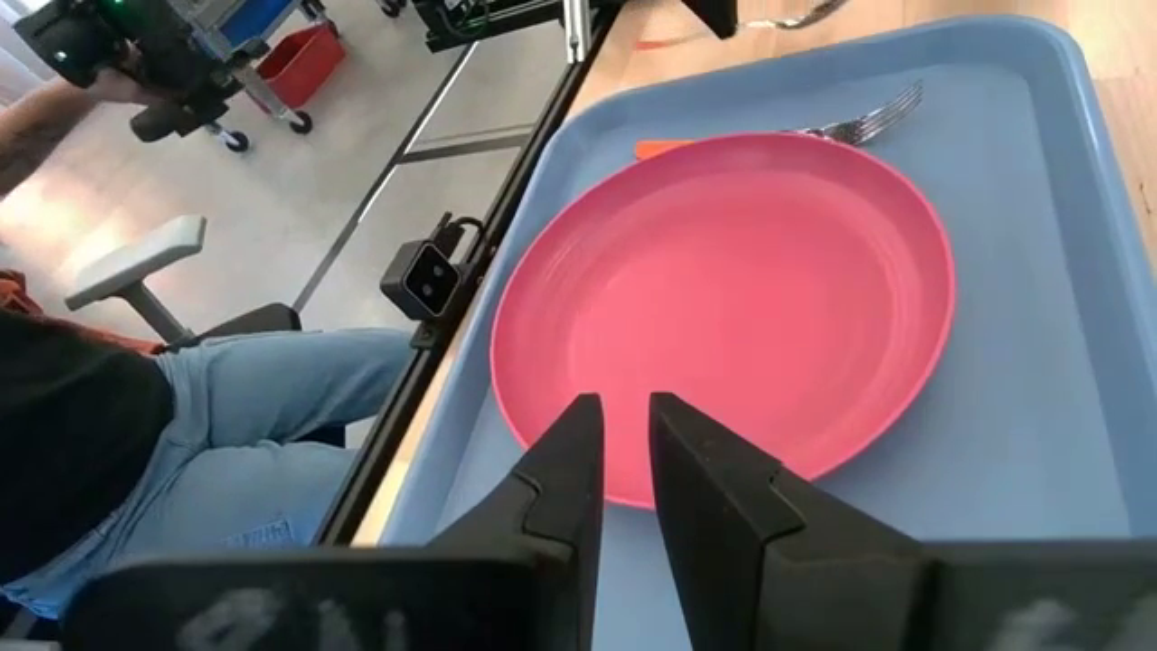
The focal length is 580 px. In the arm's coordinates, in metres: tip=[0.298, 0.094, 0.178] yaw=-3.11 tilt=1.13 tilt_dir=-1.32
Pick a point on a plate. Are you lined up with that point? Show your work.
Plate: pixel (736, 281)
Where the gripper would land, going straight down: (788, 641)
Offset right in the image ~ 0.014 m (measured in the arm's xy plane; from this camera angle, the point appears left of the landing spot)
Offset up in the image ~ 0.193 m
Image right, in the arm's axes = (cos(yaw), sin(yaw)) = (cos(-3.11), sin(-3.11)) = (-1.000, -0.032)
Image up, in the arm's axes = (-sin(yaw), cos(yaw)) = (0.032, -1.000)
Move = offset right * image right + offset up * image up = 0.014 * (-1.000, -0.032) + 0.193 * (0.032, -1.000) = (-0.008, -0.193) m
Target = tip + move = (0.298, 0.094) + (-0.008, -0.193) = (0.290, -0.099) m
Length of the move = sqrt((-0.008)**2 + (-0.193)**2) = 0.193 m
Lined up (within 0.02 m)? 0.193 >= 0.02, so no
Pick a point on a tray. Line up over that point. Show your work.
Tray: pixel (1015, 458)
Where the gripper would land, going straight down: (788, 641)
Offset right in the image ~ 0.106 m
Offset up in the image ~ 0.059 m
Image right, in the arm's axes = (cos(yaw), sin(yaw)) = (cos(-3.11), sin(-3.11)) = (-1.000, -0.032)
Image up, in the arm's axes = (-sin(yaw), cos(yaw)) = (0.032, -1.000)
Move = offset right * image right + offset up * image up = 0.106 * (-1.000, -0.032) + 0.059 * (0.032, -1.000) = (-0.104, -0.062) m
Target = tip + move = (0.298, 0.094) + (-0.104, -0.062) = (0.194, 0.032) m
Length of the move = sqrt((-0.104)**2 + (-0.062)**2) = 0.121 m
Lined up already (within 0.02 m)? 0.121 >= 0.02, so no
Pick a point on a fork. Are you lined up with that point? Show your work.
Fork: pixel (865, 127)
Where the gripper would land, going straight down: (788, 641)
Offset right in the image ~ 0.117 m
Offset up in the image ~ 0.286 m
Image right, in the arm's axes = (cos(yaw), sin(yaw)) = (cos(-3.11), sin(-3.11)) = (-1.000, -0.032)
Image up, in the arm's axes = (-sin(yaw), cos(yaw)) = (0.032, -1.000)
Move = offset right * image right + offset up * image up = 0.117 * (-1.000, -0.032) + 0.286 * (0.032, -1.000) = (-0.108, -0.290) m
Target = tip + move = (0.298, 0.094) + (-0.108, -0.290) = (0.190, -0.196) m
Length of the move = sqrt((-0.108)**2 + (-0.290)**2) = 0.309 m
Lined up (within 0.02 m)? 0.309 >= 0.02, so no
